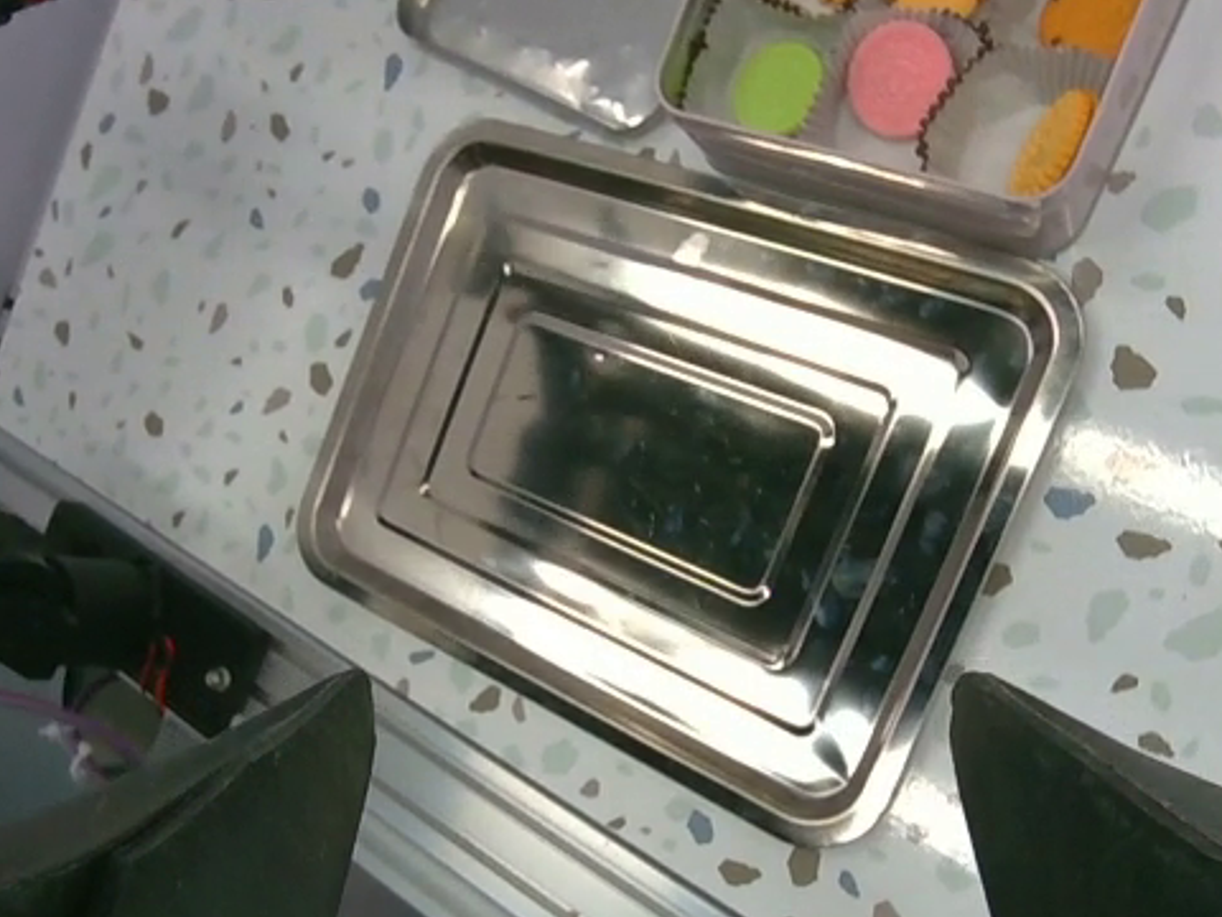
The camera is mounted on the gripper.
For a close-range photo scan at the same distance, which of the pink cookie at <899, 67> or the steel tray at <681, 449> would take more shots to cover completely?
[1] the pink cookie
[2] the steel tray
2
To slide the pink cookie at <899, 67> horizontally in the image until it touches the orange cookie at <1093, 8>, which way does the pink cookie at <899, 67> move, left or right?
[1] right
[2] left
1
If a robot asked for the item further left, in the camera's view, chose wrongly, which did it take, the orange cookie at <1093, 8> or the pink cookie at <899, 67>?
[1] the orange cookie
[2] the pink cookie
1
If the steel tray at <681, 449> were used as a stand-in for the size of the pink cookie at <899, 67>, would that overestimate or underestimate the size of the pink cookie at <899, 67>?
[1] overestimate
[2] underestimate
1
